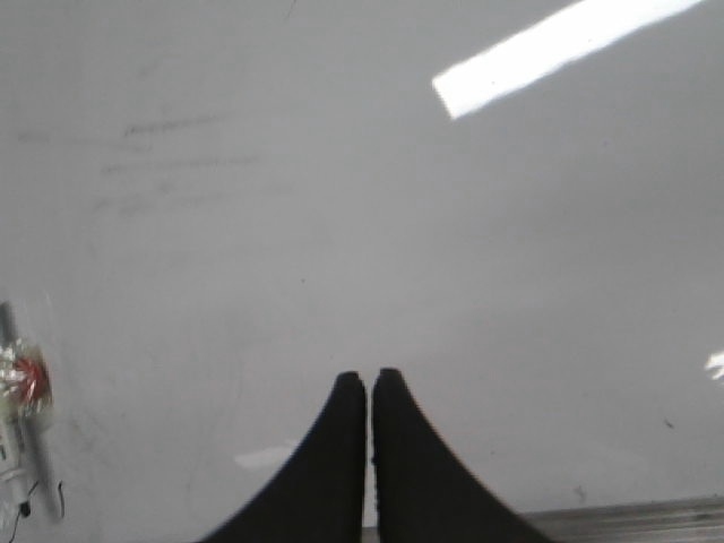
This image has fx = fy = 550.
Q1. Along the viewing direction, how far away is the surface at (268, 45)?
A1. 267 mm, roughly.

Q2. Along the viewing direction, how far away is the surface at (621, 496)?
A2. 191 mm, roughly.

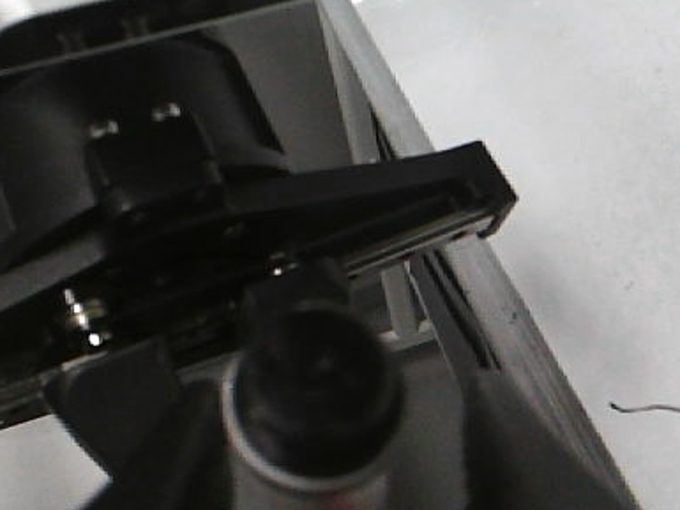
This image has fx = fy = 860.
Q3. Along the viewing direction, how far away is the surface at (513, 240)?
A3. 338 mm, roughly.

Q4. Along the viewing direction, how far away is the surface at (675, 297)?
A4. 267 mm, roughly.

